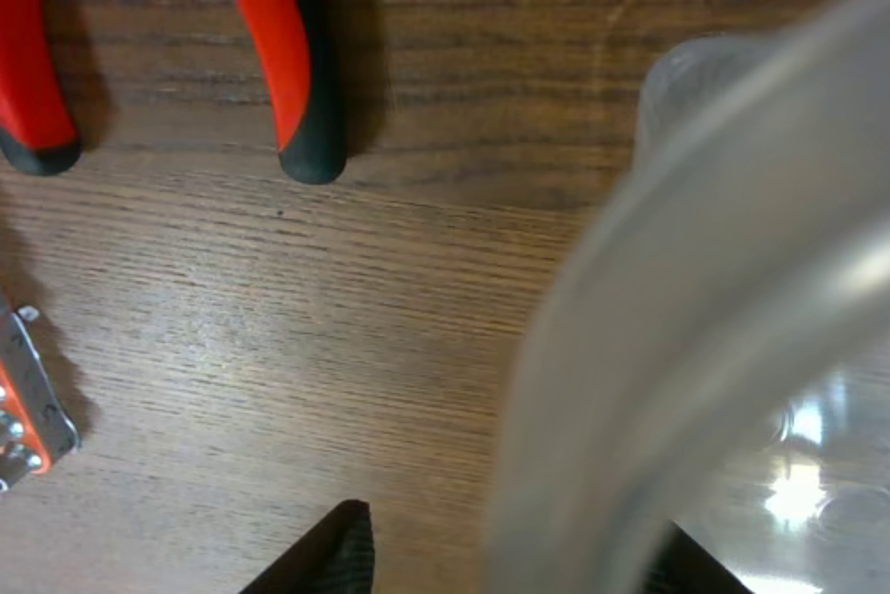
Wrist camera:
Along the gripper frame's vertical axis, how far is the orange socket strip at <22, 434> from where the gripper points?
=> Down: 0.028 m
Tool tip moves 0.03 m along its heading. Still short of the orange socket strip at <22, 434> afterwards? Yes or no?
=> Yes
